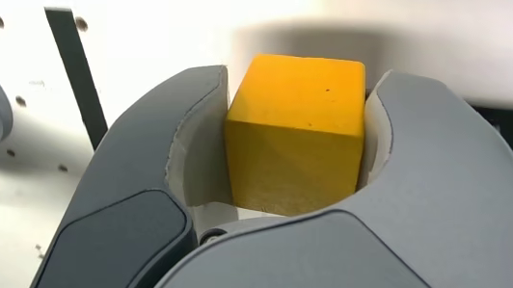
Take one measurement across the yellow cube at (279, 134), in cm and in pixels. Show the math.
Real span ≈ 3.7 cm
Endpoints: (225, 131), (363, 140)
Span in pixels = √((363 - 225)² + (140 - 131)²) = 138 px
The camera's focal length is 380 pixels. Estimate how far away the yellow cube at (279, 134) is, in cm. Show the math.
Depth = focal length × real span / span in pixels = 380 × 3.7 / 138 = 10.2 cm
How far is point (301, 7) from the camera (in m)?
0.194
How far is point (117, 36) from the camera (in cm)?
23.3
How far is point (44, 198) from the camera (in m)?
0.363
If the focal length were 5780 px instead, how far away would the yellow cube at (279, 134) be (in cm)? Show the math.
Depth = focal length × real span / span in pixels = 5780 × 3.7 / 138 = 155.0 cm
